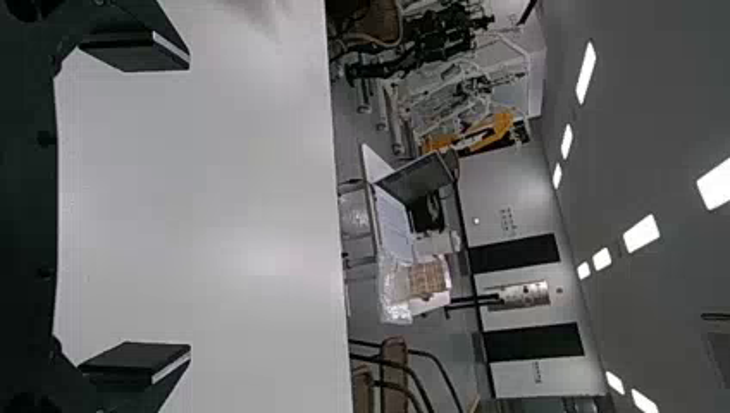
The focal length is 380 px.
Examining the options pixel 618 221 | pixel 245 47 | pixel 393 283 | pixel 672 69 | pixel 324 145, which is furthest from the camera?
pixel 618 221

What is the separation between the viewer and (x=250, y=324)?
0.40 m

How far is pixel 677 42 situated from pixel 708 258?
188.9cm

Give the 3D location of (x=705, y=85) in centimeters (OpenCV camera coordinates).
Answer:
(253.8, -91.0, 282.2)

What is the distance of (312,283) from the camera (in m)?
0.54

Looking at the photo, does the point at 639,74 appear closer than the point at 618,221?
Yes

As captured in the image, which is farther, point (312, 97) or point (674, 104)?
point (674, 104)

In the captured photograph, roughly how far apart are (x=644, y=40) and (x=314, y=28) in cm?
408.6

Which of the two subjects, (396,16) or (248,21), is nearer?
(248,21)

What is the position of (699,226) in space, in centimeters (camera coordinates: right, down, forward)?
(294.1, 19.3, 331.6)

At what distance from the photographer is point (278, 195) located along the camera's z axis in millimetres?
505

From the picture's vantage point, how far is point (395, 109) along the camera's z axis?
4816 mm

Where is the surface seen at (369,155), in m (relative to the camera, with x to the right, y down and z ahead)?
(-0.006, -0.173, 1.317)

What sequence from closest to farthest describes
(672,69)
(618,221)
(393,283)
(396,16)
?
(393,283) → (396,16) → (672,69) → (618,221)

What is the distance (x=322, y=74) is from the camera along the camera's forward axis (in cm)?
74.3

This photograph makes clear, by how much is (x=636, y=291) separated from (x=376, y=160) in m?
5.67

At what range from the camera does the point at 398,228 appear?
140.8cm

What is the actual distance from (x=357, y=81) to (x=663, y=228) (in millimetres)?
3667

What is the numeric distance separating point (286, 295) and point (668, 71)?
4110 millimetres

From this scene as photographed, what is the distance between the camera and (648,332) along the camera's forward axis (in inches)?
204.06

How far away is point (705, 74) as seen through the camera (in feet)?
9.17

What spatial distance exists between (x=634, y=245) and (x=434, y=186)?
15.457 ft

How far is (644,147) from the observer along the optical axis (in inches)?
161.02
